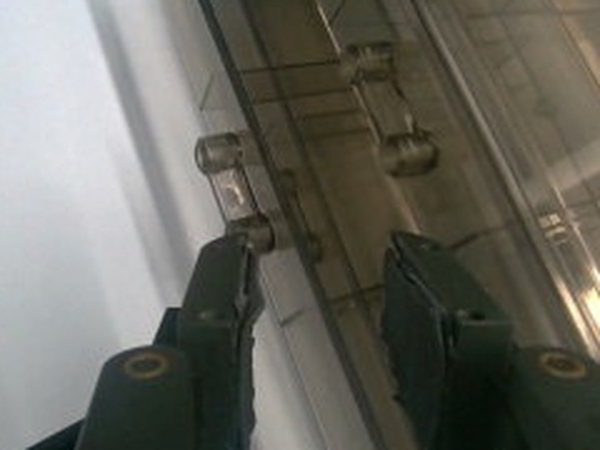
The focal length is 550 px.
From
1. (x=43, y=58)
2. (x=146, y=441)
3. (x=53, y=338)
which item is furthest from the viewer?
(x=43, y=58)

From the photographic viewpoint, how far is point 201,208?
0.657 ft

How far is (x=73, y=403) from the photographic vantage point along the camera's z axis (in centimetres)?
16.3

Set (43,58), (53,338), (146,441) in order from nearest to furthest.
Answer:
1. (146,441)
2. (53,338)
3. (43,58)

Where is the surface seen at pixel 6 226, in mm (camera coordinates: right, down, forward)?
(-97, 0, 174)

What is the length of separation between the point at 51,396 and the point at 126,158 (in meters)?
0.086

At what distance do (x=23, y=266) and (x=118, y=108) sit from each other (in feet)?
0.224

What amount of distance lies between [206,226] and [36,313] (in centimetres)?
6.4

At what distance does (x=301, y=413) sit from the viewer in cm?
18.6

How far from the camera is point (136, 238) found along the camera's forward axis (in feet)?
0.617

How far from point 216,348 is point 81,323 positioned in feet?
0.382

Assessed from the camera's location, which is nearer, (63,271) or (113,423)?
(113,423)

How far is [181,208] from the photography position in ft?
0.649

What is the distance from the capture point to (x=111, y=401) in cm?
6.1

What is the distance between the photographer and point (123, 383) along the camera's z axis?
2.53 inches

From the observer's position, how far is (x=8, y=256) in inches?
6.74

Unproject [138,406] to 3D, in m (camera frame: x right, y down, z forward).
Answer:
(-0.019, 0.021, 0.061)

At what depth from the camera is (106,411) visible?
0.059m

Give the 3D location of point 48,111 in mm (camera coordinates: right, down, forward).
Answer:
(-91, -41, 193)

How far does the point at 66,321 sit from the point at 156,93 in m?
0.093

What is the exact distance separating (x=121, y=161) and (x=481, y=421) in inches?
6.25

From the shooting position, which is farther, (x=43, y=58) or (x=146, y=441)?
(x=43, y=58)
